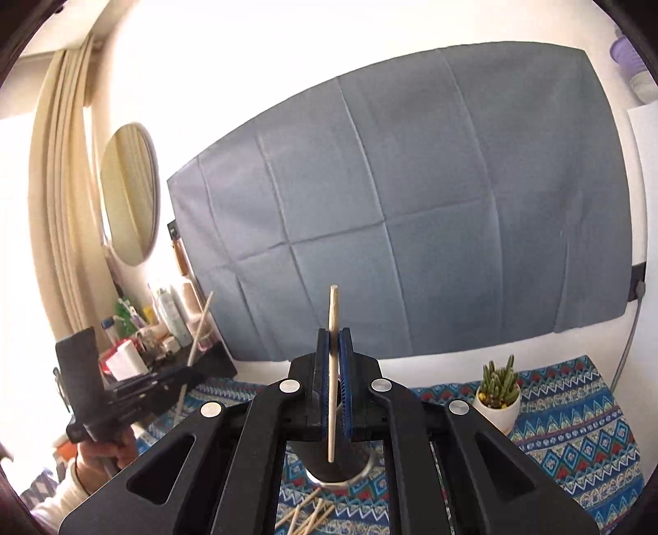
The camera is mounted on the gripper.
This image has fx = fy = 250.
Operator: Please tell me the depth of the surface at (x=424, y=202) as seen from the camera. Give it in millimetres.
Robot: 410mm
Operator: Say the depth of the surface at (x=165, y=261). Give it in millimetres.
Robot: 744mm
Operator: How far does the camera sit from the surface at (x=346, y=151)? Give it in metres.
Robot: 0.429m
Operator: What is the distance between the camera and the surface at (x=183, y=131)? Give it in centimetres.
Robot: 54.8cm
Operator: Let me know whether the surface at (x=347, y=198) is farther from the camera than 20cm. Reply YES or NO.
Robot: YES
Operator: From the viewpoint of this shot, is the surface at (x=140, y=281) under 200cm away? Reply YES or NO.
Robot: YES
